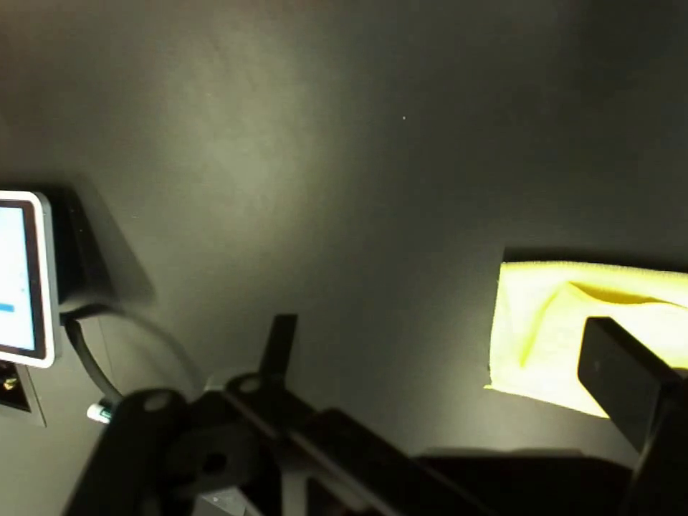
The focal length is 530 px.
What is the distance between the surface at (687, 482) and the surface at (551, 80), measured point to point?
33.4 cm
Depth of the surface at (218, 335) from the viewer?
57.9 cm
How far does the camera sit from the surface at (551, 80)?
36.1 cm
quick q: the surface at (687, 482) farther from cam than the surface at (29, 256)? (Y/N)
N
